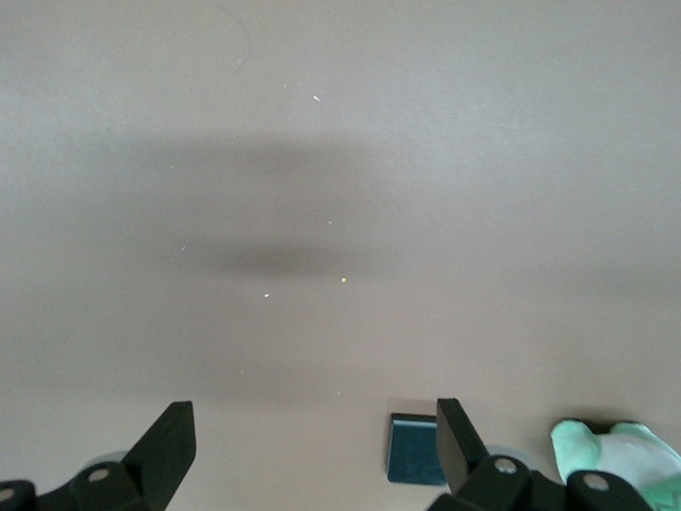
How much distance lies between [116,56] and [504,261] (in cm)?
42.1

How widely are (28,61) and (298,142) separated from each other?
265mm

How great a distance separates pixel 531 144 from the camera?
0.383 metres

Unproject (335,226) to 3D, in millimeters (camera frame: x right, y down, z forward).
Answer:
(-7, -31, 412)

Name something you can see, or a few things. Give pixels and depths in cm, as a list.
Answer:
- glossy black phone [410, 449]: 46.4 cm
- green plush toy [611, 447]: 40.4 cm

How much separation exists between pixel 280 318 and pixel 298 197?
5.18 inches

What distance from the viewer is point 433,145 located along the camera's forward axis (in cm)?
38.7

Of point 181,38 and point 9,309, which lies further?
point 9,309

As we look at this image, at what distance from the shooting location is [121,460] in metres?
0.113

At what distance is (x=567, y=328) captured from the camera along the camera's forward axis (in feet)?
1.407

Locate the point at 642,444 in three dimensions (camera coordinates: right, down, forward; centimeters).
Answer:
(29.4, 18.4, 40.1)

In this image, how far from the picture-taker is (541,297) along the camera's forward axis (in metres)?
0.421

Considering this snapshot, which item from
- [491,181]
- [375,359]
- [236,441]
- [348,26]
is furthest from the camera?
[236,441]

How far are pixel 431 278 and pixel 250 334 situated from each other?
0.203m

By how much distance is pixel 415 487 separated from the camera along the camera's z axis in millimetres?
491

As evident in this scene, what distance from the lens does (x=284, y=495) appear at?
1.648 feet

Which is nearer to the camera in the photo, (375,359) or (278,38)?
(278,38)

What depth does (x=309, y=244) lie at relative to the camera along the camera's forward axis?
1.372 feet
